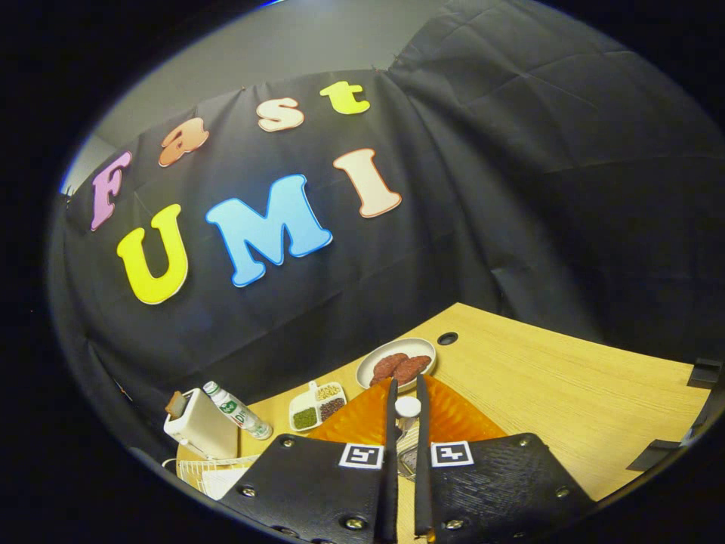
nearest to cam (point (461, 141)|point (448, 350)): point (448, 350)
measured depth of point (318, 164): 81.1 centimeters
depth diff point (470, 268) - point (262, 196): 16.9 centimeters
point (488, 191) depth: 75.2 centimeters
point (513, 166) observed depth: 62.3 centimeters
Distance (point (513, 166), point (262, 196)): 82.6 centimeters
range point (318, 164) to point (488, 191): 61.8 centimeters
